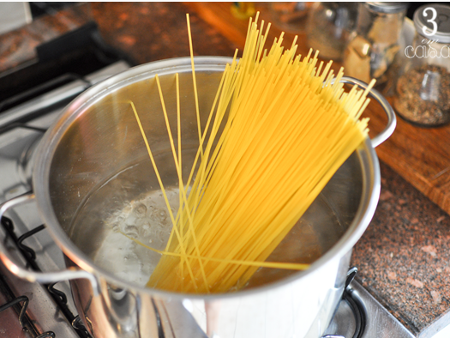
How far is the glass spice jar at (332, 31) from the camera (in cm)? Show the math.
Edges: (335, 1), (335, 61)
Physical size ≈ 10.5 cm
Size in pixels = 61 - 1 = 60 px
Focal length ≈ 510 px
Depth = focal length · physical size / size in pixels = 510 · 10.5 / 60 = 89.2 cm
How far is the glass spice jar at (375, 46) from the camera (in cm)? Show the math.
Edges: (406, 2), (378, 89)
Physical size ≈ 14.8 cm
Size in pixels = √((406 - 378)² + (89 - 2)²) = 91 px
Depth = focal length · physical size / size in pixels = 510 · 14.8 / 91 = 82.9 cm
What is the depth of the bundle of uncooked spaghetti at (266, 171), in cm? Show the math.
Edges: (188, 15), (188, 293)
Physical size ≈ 29.4 cm
Size in pixels = 293 - 15 = 278 px
Depth = focal length · physical size / size in pixels = 510 · 29.4 / 278 = 53.9 cm
